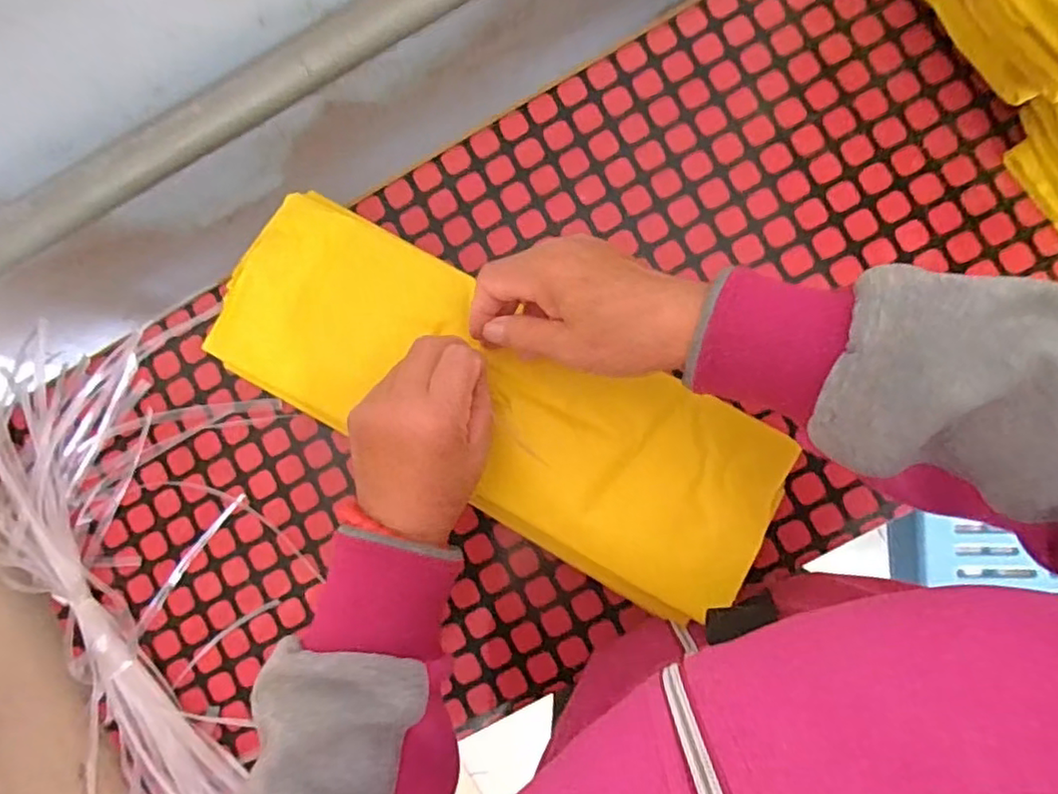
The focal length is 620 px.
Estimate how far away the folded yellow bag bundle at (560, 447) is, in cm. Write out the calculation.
Opposite edges: (233, 270), (760, 549)
Physical span: about 37.4 cm
Span in the image = sqrt((760 - 233)^2 + (549 - 270)^2) = 596 px
Distance from the camera = focal length * physical span / span in the image = 620 * 37.4 / 596 = 38.9 cm
